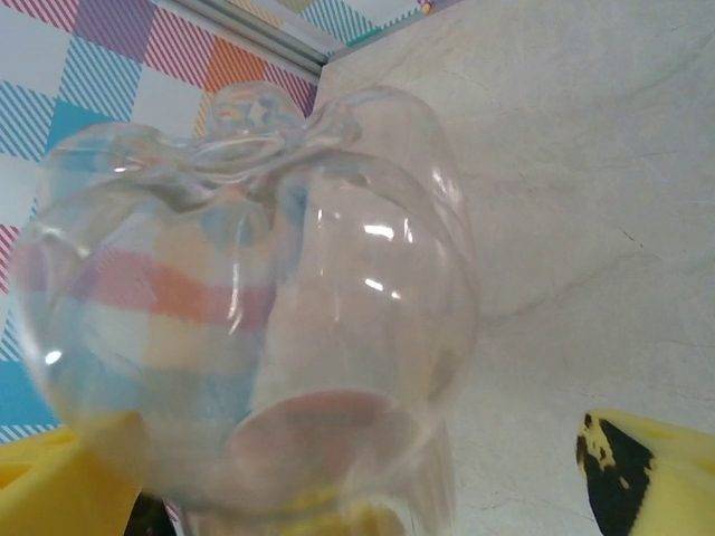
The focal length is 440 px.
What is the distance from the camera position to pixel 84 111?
581mm

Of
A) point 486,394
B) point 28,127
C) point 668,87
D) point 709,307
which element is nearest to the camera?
point 709,307

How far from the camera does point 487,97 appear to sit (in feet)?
1.400

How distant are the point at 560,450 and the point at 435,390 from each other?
12.1cm

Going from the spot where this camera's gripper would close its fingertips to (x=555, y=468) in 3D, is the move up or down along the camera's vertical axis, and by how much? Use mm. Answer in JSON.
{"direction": "down", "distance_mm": 109}

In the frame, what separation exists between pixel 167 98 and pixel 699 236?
654 millimetres

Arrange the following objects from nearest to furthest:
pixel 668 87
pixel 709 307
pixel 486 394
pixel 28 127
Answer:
1. pixel 709 307
2. pixel 668 87
3. pixel 486 394
4. pixel 28 127

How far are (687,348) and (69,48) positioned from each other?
727 millimetres

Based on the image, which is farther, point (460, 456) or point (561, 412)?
point (460, 456)

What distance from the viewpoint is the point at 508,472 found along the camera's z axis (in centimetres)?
34.2

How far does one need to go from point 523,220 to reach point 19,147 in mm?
599

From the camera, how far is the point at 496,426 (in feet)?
1.171

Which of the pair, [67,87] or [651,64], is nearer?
[651,64]

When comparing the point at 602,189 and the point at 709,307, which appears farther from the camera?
the point at 602,189

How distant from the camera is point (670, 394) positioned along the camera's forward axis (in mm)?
268

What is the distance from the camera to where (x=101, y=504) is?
0.079 m

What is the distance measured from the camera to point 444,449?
39.3cm

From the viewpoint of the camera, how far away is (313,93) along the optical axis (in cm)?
77.8

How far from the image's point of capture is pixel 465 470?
1.221ft

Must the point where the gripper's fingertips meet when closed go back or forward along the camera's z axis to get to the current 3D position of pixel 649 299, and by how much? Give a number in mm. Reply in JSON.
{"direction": "forward", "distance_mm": 194}

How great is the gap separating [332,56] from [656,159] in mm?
553

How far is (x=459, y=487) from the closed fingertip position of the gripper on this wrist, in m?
0.332

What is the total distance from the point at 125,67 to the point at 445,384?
59.0 cm

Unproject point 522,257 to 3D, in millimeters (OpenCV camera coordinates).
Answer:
(142, -10, 367)

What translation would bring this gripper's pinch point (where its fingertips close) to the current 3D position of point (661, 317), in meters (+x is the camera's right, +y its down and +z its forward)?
(0.197, -0.004, 0.186)

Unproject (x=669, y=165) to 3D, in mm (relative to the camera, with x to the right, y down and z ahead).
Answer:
(213, -69, 291)

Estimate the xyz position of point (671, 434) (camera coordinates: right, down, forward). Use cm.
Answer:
(5.6, 2.9, 7.7)
